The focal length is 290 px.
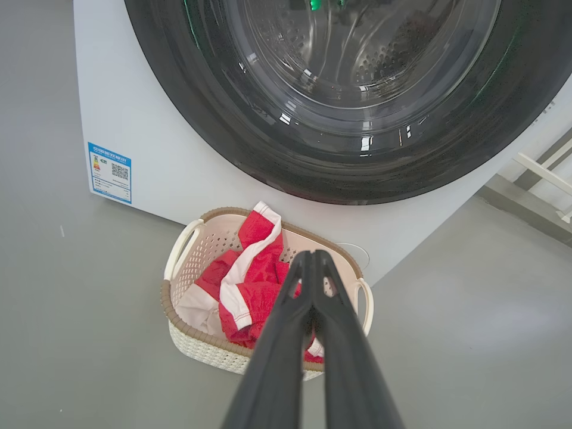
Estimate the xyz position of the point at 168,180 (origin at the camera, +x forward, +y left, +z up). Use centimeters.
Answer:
(52.0, 19.8, 5.7)

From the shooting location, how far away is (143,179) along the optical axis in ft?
1.720

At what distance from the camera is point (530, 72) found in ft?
1.025

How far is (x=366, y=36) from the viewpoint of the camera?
38.9 cm

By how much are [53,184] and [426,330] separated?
0.879m

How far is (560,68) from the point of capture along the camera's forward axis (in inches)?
11.34

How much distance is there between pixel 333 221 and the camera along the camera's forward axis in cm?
55.0

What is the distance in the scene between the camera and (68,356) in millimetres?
401

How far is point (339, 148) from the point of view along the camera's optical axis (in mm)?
441

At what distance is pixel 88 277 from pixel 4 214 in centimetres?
16.8

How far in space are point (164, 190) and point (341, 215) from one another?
32.1 centimetres

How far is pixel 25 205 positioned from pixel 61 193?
55 millimetres

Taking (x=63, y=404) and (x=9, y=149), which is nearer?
(x=63, y=404)

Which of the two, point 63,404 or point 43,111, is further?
point 43,111

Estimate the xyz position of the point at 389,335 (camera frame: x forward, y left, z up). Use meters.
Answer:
(0.651, -0.247, -0.290)

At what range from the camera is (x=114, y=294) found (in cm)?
47.6

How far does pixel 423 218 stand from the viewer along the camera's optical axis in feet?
1.578

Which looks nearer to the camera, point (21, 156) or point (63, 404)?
point (63, 404)

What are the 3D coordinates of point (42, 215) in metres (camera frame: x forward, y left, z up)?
(0.511, 0.401, -0.002)

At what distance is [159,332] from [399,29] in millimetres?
565

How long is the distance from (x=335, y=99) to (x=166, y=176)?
0.306 meters
